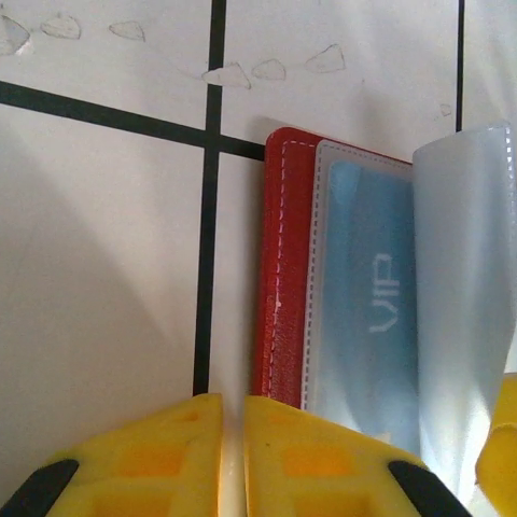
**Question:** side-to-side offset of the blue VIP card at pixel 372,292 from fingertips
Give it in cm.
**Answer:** 3.7cm to the right

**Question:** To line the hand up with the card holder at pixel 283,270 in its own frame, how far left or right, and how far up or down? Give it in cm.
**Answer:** 1.2cm to the right, 2.7cm up

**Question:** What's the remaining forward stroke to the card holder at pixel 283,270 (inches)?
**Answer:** 0.7in

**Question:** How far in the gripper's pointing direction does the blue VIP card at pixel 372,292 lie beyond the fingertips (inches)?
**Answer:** 1.1in

